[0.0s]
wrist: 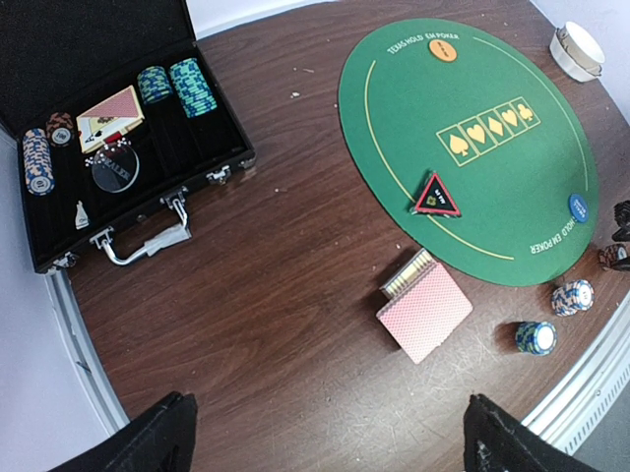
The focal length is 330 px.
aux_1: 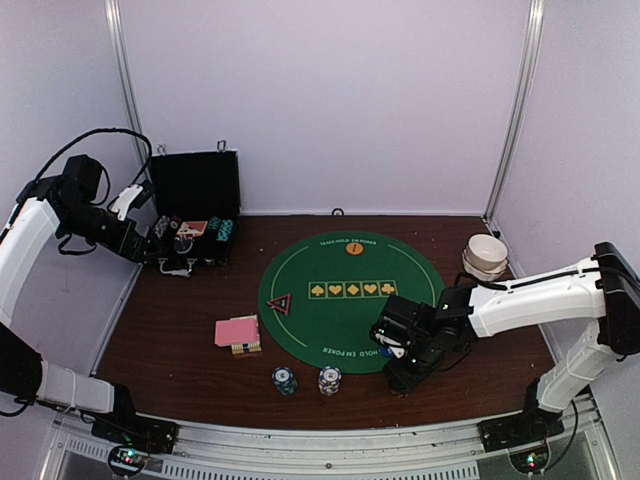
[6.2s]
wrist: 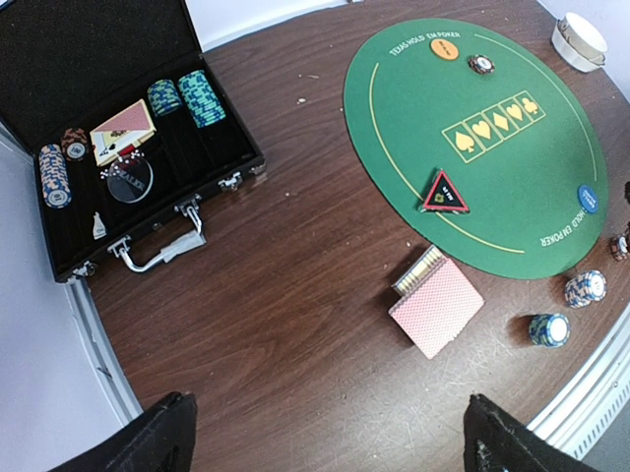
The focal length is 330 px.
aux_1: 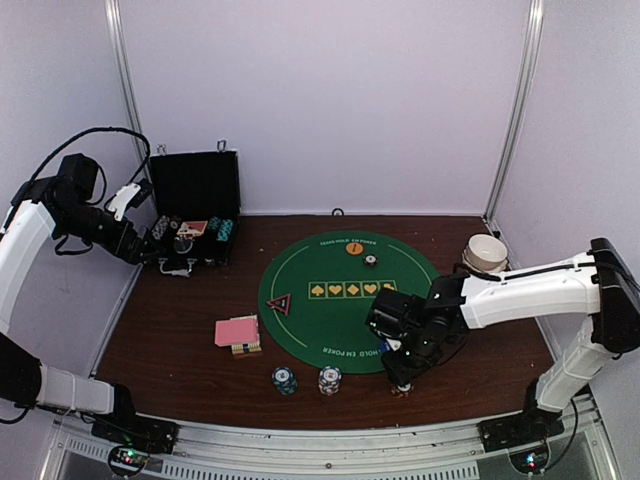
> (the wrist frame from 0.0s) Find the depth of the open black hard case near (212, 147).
14 inches.
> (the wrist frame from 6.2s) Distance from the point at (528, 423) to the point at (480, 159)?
14 inches.
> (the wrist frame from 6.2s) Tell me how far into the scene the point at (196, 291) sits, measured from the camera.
14 inches.
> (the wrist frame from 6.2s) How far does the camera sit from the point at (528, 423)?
13 inches.
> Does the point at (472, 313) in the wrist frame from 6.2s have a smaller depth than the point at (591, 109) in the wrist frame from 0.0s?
Yep.
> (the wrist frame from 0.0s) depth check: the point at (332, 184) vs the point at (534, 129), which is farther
The point at (534, 129).
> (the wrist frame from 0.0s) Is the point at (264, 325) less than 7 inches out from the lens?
Nope.
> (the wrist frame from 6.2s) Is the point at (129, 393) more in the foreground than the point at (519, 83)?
Yep.
